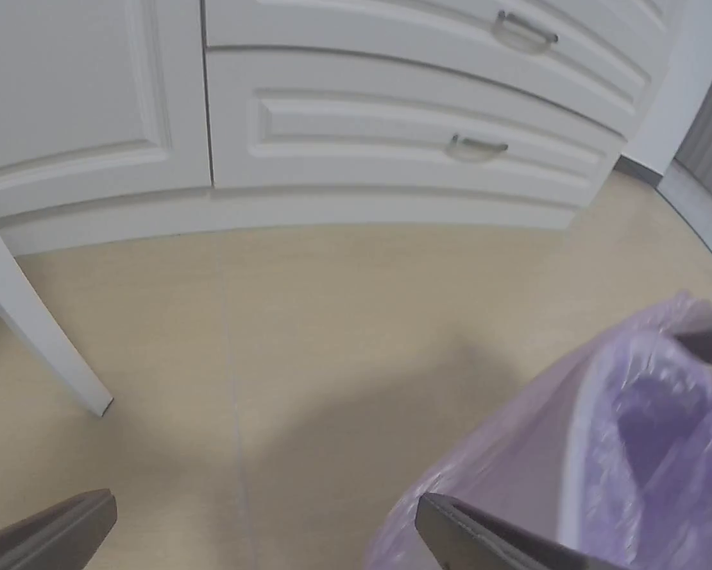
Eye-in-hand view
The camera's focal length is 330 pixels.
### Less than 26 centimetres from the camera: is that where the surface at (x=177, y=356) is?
no

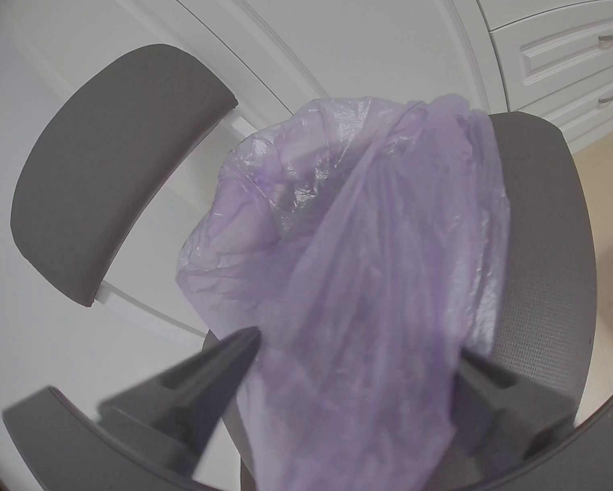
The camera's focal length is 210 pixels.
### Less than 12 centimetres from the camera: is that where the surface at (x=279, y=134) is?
no

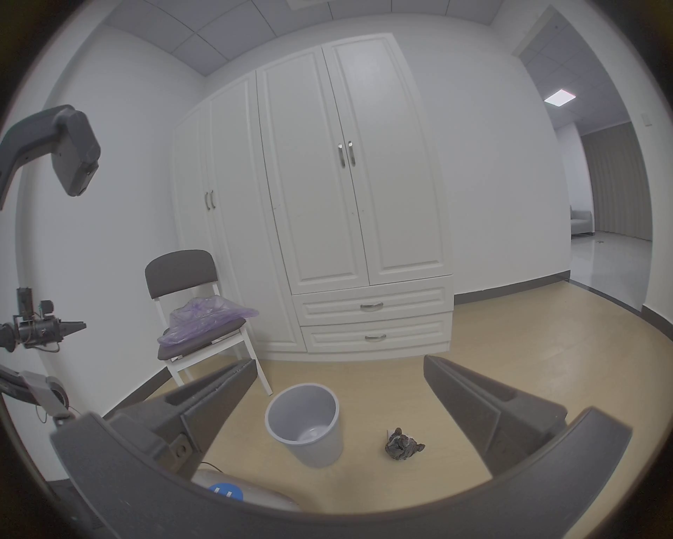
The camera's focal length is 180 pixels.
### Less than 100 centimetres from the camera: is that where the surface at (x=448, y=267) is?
yes

